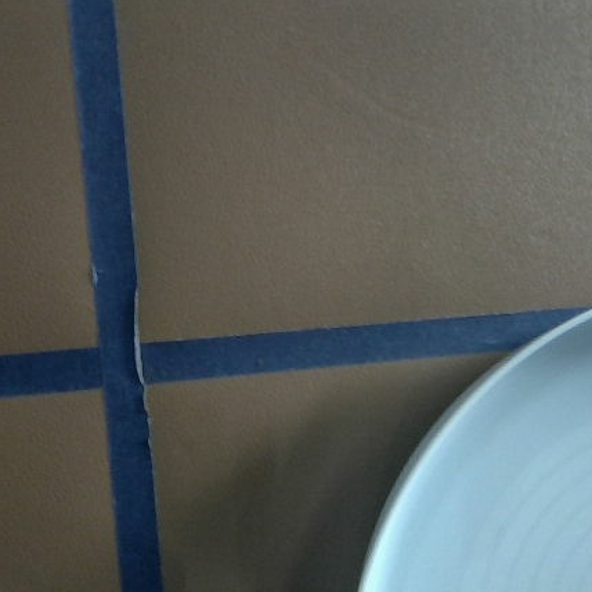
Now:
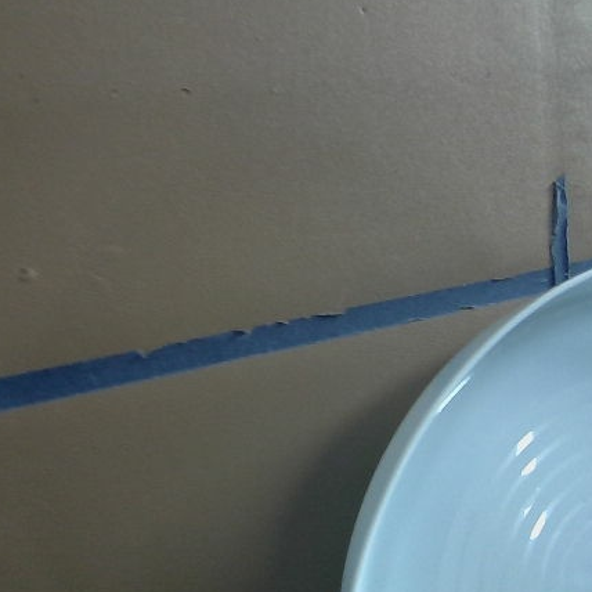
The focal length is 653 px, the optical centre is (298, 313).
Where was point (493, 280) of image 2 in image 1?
out of view
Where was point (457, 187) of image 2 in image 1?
out of view
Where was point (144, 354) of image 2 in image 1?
out of view
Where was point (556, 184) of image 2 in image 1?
out of view
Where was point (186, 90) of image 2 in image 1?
out of view
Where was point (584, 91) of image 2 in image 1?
out of view
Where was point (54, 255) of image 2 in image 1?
out of view
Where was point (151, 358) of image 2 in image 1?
out of view
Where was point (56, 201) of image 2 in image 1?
out of view
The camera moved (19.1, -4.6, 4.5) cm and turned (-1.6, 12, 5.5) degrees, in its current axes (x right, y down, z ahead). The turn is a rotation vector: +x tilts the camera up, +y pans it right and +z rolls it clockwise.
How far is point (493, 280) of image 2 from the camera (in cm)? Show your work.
Same point in image 1: out of view, so can't triangulate
Depth ≈ 24.6 cm
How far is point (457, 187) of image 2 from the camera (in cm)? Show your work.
Same point in image 1: out of view, so can't triangulate
Depth ≈ 23.7 cm
